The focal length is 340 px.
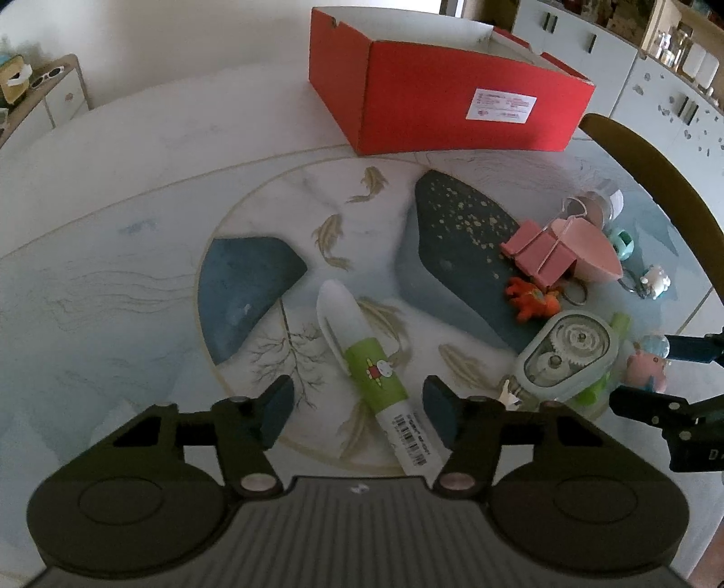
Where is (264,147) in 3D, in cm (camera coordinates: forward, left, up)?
(27.3, 8.4, 13.7)

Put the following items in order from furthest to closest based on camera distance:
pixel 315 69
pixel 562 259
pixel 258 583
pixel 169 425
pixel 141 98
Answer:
1. pixel 141 98
2. pixel 315 69
3. pixel 562 259
4. pixel 169 425
5. pixel 258 583

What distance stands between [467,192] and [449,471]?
9.56 inches

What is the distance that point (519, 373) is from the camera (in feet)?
0.513

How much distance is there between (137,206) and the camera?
22.6 cm

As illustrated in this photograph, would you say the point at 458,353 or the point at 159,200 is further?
the point at 159,200

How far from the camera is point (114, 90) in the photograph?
71.0cm

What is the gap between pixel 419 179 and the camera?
260 millimetres

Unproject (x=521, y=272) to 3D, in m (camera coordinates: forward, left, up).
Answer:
(0.214, -0.113, 0.019)

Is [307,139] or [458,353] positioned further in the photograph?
[307,139]

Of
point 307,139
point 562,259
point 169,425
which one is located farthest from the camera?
point 307,139

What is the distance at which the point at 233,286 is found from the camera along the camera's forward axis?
0.191 metres

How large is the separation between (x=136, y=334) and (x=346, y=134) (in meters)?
0.240

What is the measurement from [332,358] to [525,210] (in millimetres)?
205

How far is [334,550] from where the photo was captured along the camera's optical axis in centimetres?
4.0

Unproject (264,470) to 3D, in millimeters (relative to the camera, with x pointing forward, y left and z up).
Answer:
(61, 19, -35)

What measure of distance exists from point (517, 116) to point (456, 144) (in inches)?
2.85

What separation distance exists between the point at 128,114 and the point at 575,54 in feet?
7.328

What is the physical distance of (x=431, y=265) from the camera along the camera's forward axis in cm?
21.1

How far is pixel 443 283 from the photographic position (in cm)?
20.4

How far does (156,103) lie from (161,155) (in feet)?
0.528

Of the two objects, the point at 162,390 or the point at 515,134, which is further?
the point at 515,134

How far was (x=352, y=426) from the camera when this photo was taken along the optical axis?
0.153 metres
